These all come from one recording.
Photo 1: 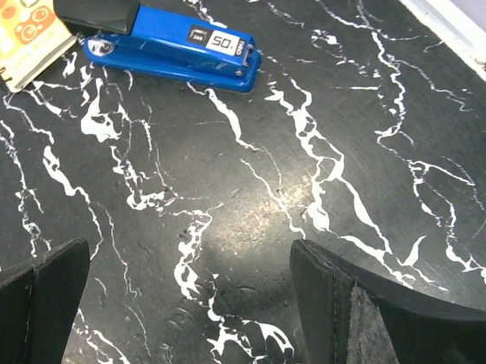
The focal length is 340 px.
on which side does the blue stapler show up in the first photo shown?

Left

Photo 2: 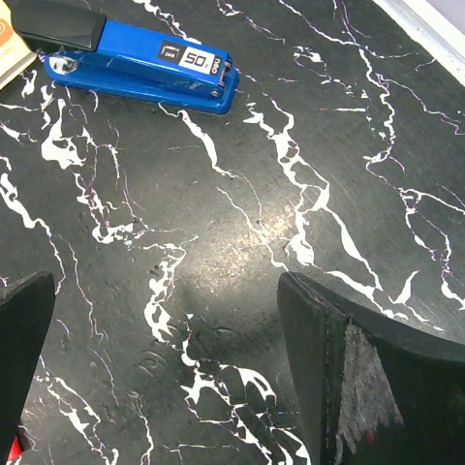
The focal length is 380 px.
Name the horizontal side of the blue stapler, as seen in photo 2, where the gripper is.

Right

